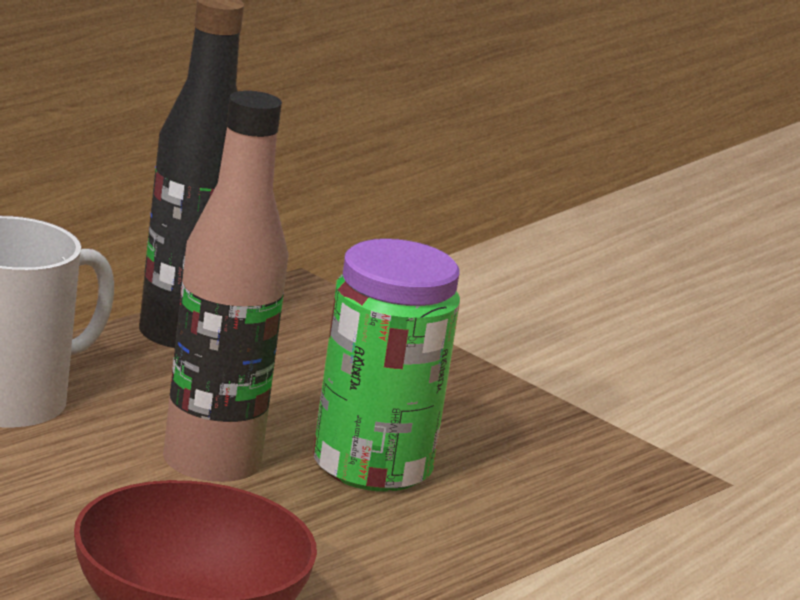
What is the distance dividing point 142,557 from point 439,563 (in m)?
0.18

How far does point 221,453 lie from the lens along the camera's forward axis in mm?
1481

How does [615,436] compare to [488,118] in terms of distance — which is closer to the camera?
[615,436]

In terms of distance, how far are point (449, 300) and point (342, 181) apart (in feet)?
7.77

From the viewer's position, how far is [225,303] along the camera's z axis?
144.2 cm

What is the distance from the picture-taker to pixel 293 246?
140.35 inches

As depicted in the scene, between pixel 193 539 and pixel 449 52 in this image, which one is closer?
pixel 193 539

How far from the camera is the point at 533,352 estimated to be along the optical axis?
172.7 cm

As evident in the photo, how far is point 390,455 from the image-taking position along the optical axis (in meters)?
1.49

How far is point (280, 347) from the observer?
1.68m

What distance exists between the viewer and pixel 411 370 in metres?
1.47

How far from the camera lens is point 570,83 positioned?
14.582 ft

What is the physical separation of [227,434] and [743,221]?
2.241 ft

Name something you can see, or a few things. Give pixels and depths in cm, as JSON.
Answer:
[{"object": "mug", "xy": [42, 316], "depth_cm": 149.4}, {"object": "bottle", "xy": [230, 307], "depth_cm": 144.3}]

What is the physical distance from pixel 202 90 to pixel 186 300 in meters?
0.19

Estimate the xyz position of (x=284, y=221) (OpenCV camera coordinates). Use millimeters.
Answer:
(-169, -115, 3648)

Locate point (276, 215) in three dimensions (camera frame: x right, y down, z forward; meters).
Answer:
(-0.072, -0.049, 1.447)

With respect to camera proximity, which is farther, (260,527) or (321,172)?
(321,172)
